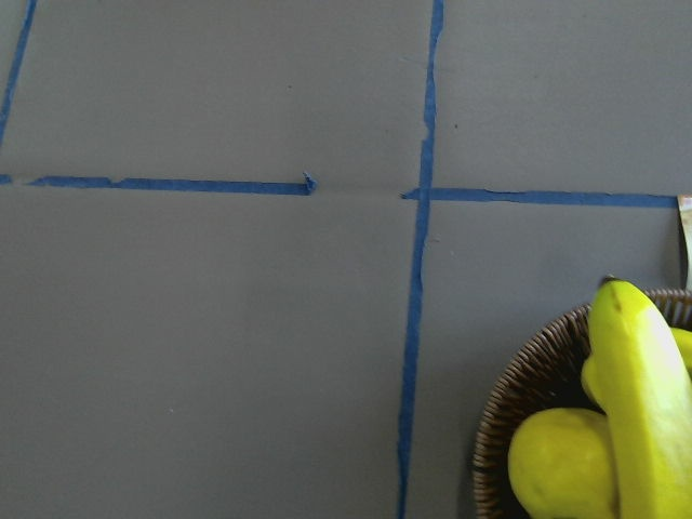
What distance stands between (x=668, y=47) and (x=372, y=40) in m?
0.233

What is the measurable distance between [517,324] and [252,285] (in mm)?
201

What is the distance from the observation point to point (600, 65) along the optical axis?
391 millimetres

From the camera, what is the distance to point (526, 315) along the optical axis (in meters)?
0.357

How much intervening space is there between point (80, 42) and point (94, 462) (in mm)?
380

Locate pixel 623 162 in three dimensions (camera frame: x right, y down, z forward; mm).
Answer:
(205, -71, 371)

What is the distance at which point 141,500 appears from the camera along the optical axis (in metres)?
0.370

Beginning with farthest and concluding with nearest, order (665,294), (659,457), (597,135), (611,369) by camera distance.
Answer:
(597,135) → (665,294) → (611,369) → (659,457)

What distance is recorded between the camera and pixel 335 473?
13.93 inches

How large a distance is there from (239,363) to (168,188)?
0.163 m

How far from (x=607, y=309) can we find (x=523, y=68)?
22.6 centimetres

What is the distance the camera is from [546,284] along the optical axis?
0.360 metres

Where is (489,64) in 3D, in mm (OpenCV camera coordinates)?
(115, -157, 405)

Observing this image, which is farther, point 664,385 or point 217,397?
point 217,397

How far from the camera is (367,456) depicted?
1.157 feet

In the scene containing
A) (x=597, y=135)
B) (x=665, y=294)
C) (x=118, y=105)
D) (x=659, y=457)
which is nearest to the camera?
(x=659, y=457)

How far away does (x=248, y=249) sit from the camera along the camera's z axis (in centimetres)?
40.2

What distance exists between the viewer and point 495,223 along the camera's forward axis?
0.375 m

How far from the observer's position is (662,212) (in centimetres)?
35.9

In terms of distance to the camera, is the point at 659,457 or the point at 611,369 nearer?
the point at 659,457

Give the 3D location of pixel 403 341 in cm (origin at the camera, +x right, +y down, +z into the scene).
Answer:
(4.1, 6.1, 36.7)

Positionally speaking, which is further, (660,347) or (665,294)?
(665,294)

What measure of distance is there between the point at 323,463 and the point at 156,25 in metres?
0.414
